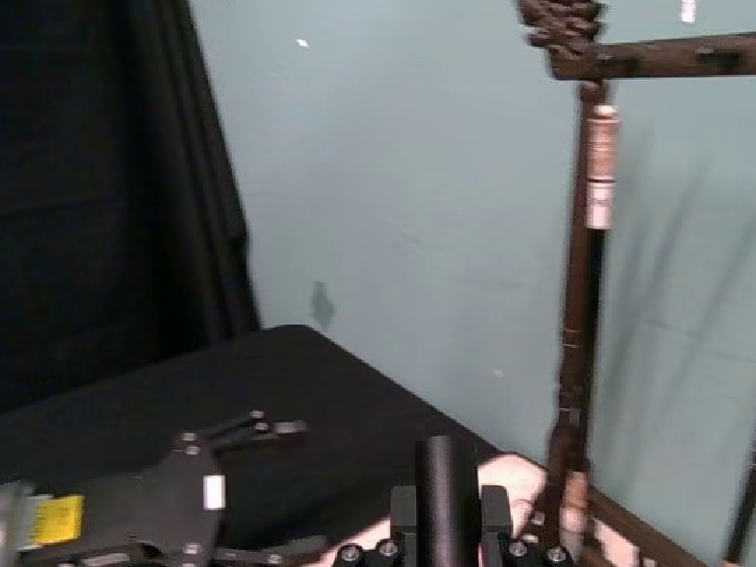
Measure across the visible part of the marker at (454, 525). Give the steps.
Actual size ≈ 1.7 cm
Edge pixels: (418, 527), (479, 525)
Size in the image = sqrt((479 - 418)^2 + (527 - 525)^2) = 61 px
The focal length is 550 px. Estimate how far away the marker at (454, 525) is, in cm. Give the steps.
Distance = focal length * actual size / size in the image = 550 * 1.7 / 61 = 15.3 cm
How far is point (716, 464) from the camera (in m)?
0.361
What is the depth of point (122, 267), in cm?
83.4
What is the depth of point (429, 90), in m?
0.469
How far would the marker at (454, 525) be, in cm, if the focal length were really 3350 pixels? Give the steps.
Distance = focal length * actual size / size in the image = 3350 * 1.7 / 61 = 93.4 cm
